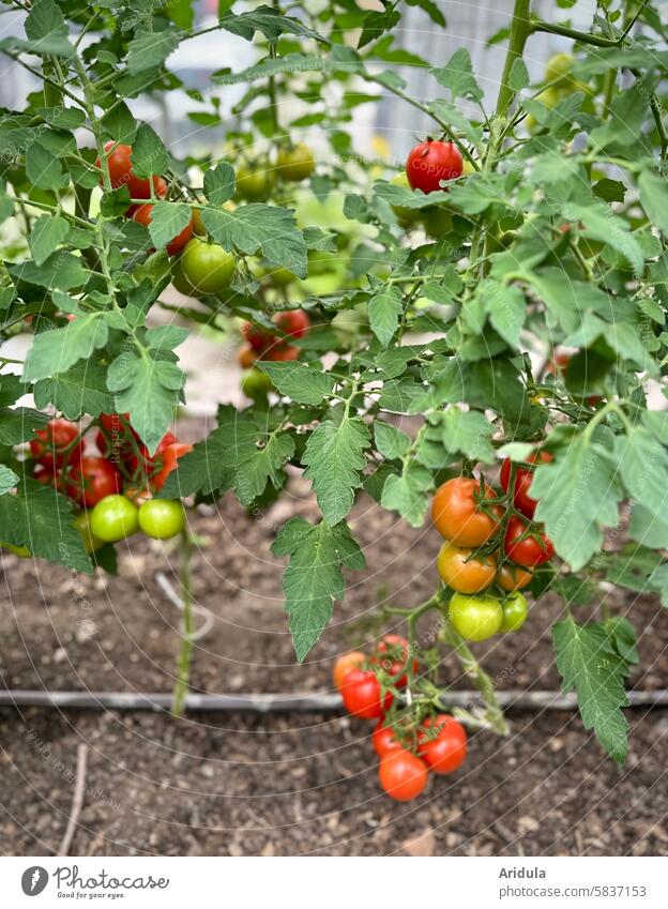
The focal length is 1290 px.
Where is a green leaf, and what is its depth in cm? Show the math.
Pixel: (594, 681)
Opposite edges: (570, 617), (623, 762)
Apparent size = sqrt((623 - 570)^2 + (762 - 617)^2) = 154 px
True size: about 11.3 cm
Depth = focal length * true size / apparent size = 1290 * 11.3 / 154 = 94.7 cm
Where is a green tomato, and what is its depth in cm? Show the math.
Pixel: (207, 267)
Opposite edges: (186, 244), (227, 287)
Apparent size = sqrt((227 - 186)^2 + (287 - 244)^2) = 59 px
True size: about 4.4 cm
Depth = focal length * true size / apparent size = 1290 * 4.4 / 59 = 96.2 cm
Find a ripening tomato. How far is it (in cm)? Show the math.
Pixel: (465, 512)
Opposite edges: (446, 481), (482, 544)
Apparent size = sqrt((482 - 446)^2 + (544 - 481)^2) = 73 px
True size: about 5.2 cm
Depth = focal length * true size / apparent size = 1290 * 5.2 / 73 = 91.9 cm
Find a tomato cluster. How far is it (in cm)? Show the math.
Pixel: (489, 548)
Opposite edges: (479, 640), (504, 460)
Apparent size = sqrt((504 - 479)^2 + (640 - 460)^2) = 182 px
True size: about 13.3 cm
Depth = focal length * true size / apparent size = 1290 * 13.3 / 182 = 94.3 cm
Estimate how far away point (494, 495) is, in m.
0.948
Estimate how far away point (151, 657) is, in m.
1.395
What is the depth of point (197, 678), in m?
1.366
